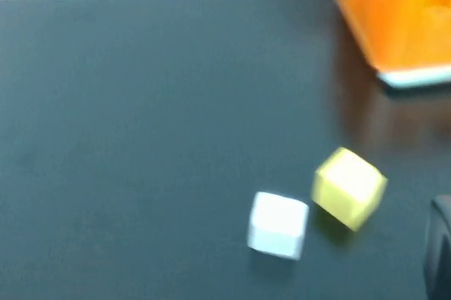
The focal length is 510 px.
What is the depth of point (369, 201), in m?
0.382
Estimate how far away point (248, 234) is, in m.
0.379
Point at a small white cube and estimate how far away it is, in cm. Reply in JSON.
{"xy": [277, 221], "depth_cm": 34.9}
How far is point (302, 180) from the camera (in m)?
0.417
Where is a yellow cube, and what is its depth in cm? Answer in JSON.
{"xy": [349, 186], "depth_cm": 37.1}
